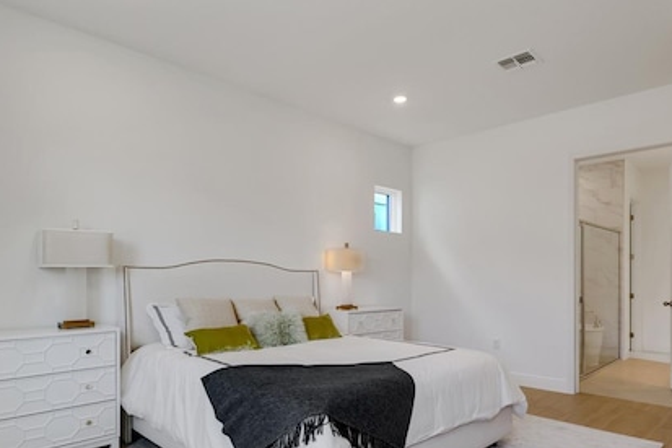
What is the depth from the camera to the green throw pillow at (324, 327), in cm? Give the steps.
Edge pixels: (302, 318), (341, 336)
True span across the view ≈ 37.5 cm
Span in the image = √((341 − 302)² + (336 − 318)²) = 43 px
Focal length ≈ 450 px
Depth = focal length × true span ÷ span in the image = 450 × 37.5 ÷ 43 = 392.4 cm
